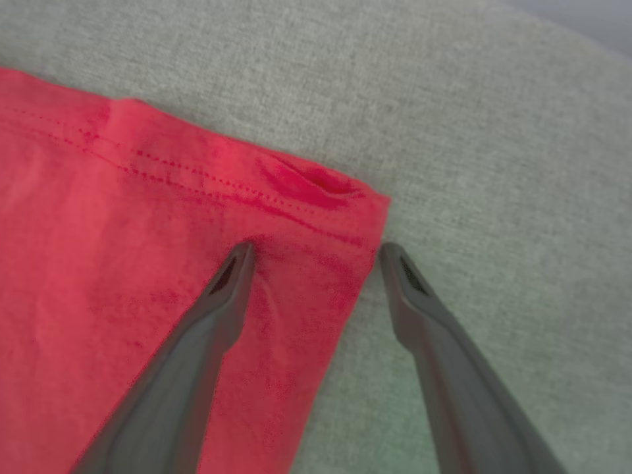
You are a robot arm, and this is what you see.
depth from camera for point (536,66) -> Roughly 10.8 cm
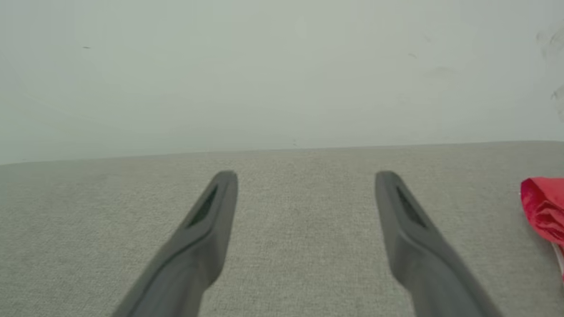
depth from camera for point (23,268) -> Roughly 32.4 cm
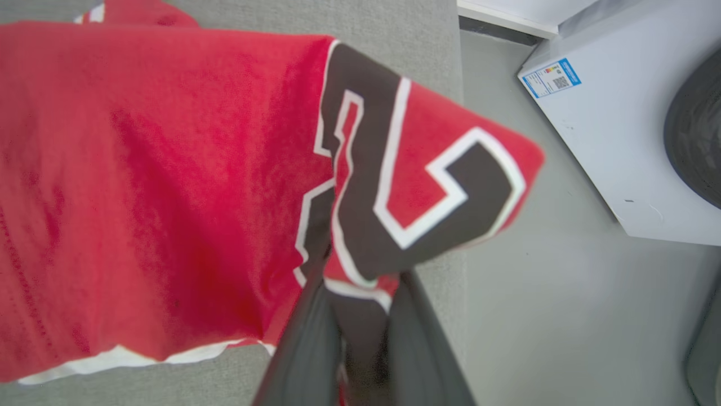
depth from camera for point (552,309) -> Roughly 77.8 cm
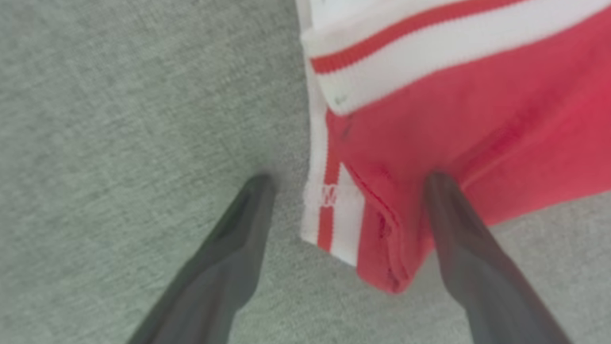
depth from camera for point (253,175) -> Roughly 10.2 cm
